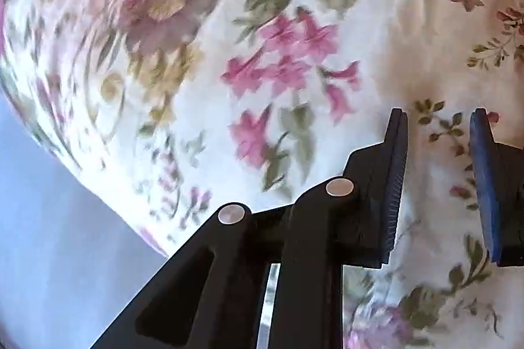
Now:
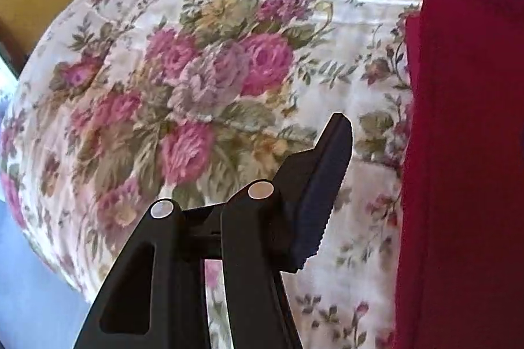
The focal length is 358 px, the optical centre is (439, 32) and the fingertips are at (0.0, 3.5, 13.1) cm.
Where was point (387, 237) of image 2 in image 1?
[520, 44]
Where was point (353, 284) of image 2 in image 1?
[484, 88]
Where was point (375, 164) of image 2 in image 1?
out of view
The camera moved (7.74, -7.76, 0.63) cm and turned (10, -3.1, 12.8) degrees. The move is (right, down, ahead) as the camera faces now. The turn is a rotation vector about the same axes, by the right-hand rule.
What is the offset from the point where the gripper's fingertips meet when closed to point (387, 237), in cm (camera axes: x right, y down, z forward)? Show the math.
In image 1: (520, 44)
Lens distortion: large, but it mostly cancels out here
Without the rotation = (520, 44) rotated by (-10, 3.1, -12.8) degrees = (550, 86)
Shift in x = 550 - 387 = 163 px
Pixels from centre = 550 - 439 = 111 px
Depth = (focal length × move right - pixels from centre × move ahead) / shift = (358 × 7.74 - 111 × 0.63) / 163 = (2770.92 - 69.93) / 163 = 2700.99 / 163 = 16.6 cm
Right of the camera ≈ -2.8 cm
Down from the camera ≈ 10.9 cm
From the fingertips = (right, down, depth) - fingertips = (-2.8, 10.9, 16.6) - (0.0, 3.5, 13.1) = (-2.8, 7.4, 3.5) cm
Between the fingers? no
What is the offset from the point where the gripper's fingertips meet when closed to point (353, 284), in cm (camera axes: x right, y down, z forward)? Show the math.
In image 1: (484, 88)
Lens distortion: too large to triangulate
Depth ≈ 13.7 cm
Right of the camera ≈ -4.2 cm
Down from the camera ≈ 12.2 cm
From the fingertips = (right, down, depth) - fingertips = (-4.2, 12.2, 13.7) - (0.0, 3.5, 13.1) = (-4.2, 8.7, 0.6) cm
Between the fingers? no
